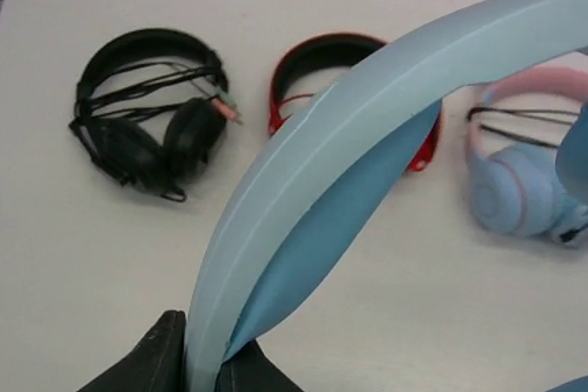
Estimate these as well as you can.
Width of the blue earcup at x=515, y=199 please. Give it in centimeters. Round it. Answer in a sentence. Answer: The blue earcup at x=515, y=199 measures 7 cm across.
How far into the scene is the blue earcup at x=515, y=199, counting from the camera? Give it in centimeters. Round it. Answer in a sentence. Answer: The blue earcup at x=515, y=199 sits 47 cm from the camera.
